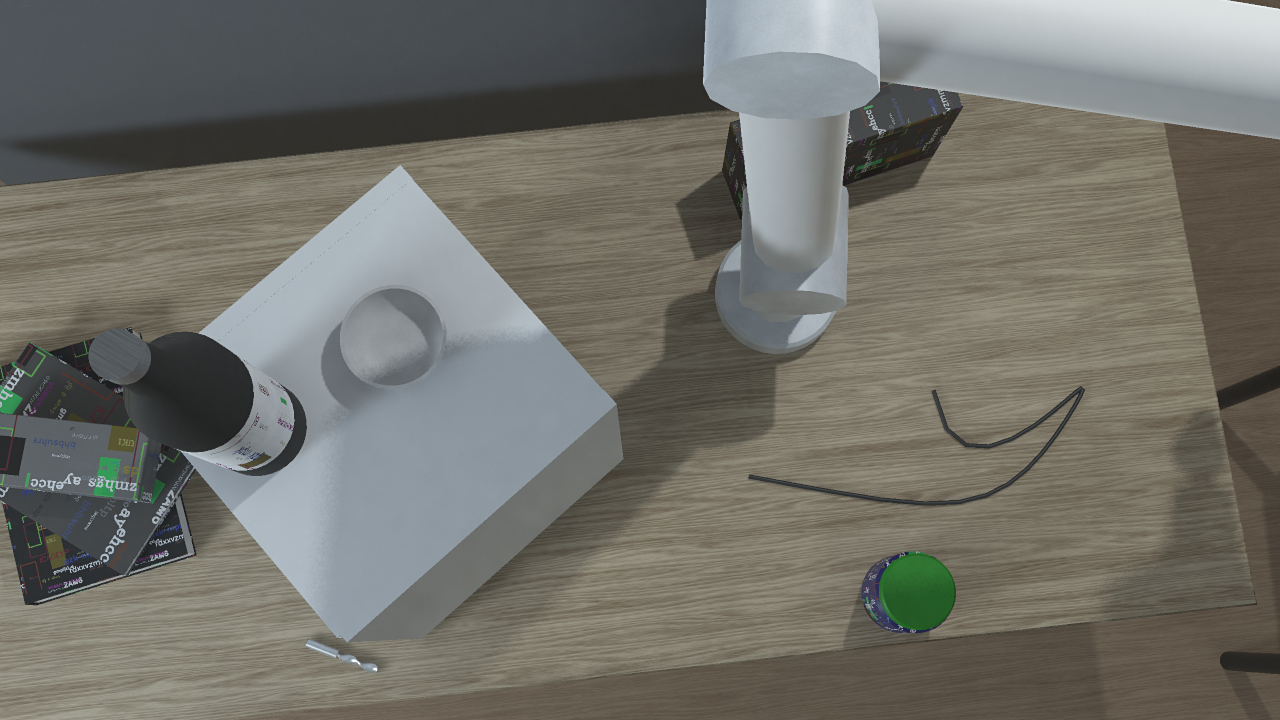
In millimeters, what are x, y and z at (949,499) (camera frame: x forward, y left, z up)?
(1436, -324, -146)

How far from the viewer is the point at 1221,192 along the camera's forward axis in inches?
85.72

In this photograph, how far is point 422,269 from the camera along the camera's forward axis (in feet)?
3.64

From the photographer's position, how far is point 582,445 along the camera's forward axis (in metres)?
1.13

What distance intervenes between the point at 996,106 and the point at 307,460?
867 millimetres

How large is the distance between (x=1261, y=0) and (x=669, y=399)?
1404 millimetres

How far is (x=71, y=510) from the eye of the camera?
1.40m

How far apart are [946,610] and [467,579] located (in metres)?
0.46

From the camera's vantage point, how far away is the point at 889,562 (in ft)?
4.38

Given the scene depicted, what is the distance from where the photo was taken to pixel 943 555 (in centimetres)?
142.5

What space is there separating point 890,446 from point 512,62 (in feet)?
1.92

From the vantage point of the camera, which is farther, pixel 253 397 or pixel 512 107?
pixel 512 107

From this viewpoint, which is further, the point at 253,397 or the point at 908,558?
the point at 908,558

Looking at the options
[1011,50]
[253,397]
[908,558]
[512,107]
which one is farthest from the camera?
[512,107]

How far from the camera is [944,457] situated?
1.44 metres

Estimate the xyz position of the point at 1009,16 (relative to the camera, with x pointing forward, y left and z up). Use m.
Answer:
(0.772, -0.208, 0.193)

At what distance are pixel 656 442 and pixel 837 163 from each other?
0.52 meters

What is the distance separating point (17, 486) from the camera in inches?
53.57

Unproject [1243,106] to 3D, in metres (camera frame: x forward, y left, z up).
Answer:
(0.817, -0.359, 0.151)

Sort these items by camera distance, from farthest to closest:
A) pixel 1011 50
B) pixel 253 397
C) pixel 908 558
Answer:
1. pixel 908 558
2. pixel 253 397
3. pixel 1011 50

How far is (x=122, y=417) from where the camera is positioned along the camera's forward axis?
1413mm

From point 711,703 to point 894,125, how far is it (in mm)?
1009

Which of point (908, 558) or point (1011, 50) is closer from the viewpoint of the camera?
point (1011, 50)
